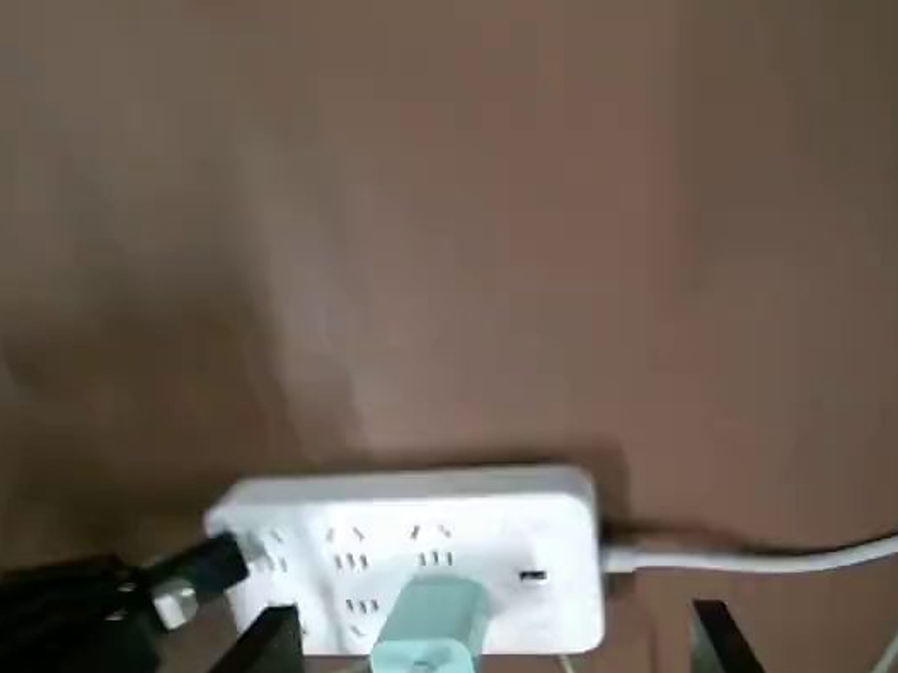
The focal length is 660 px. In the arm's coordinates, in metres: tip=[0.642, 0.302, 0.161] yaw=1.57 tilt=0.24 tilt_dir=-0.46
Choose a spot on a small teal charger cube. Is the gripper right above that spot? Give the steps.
Small teal charger cube: pixel (437, 626)
Where the gripper would land: (556, 391)
Error right in the picture: about -0.045 m
Error up in the picture: about -0.085 m
Picture right, in the arm's axes = (cos(yaw), sin(yaw)) = (cos(1.57), sin(1.57)) = (0.001, 1.000)
Picture up, in the arm's axes = (-sin(yaw), cos(yaw)) = (-1.000, 0.001)
Move = error right * picture right + error up * picture up = -0.045 * (0.001, 1.000) + (-0.085) * (-1.000, 0.001) = (0.085, -0.045) m
Target = tip + move = (0.642, 0.302) + (0.085, -0.045) = (0.727, 0.257) m
Length of the move = sqrt(0.085^2 + (-0.045)^2) = 0.096 m
Lined up (within 0.02 m)? 0.096 >= 0.02, so no
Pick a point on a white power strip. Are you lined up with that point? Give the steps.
White power strip: pixel (338, 544)
Where the gripper would land: (556, 391)
Error right in the picture: about -0.099 m
Error up in the picture: about -0.068 m
Picture right, in the arm's axes = (cos(yaw), sin(yaw)) = (cos(1.57), sin(1.57)) = (0.001, 1.000)
Picture up, in the arm's axes = (-sin(yaw), cos(yaw)) = (-1.000, 0.001)
Move = error right * picture right + error up * picture up = -0.099 * (0.001, 1.000) + (-0.068) * (-1.000, 0.001) = (0.068, -0.099) m
Target = tip + move = (0.642, 0.302) + (0.068, -0.099) = (0.710, 0.203) m
Length of the move = sqrt(0.068^2 + (-0.099)^2) = 0.120 m
Lined up (within 0.02 m)? 0.120 >= 0.02, so no
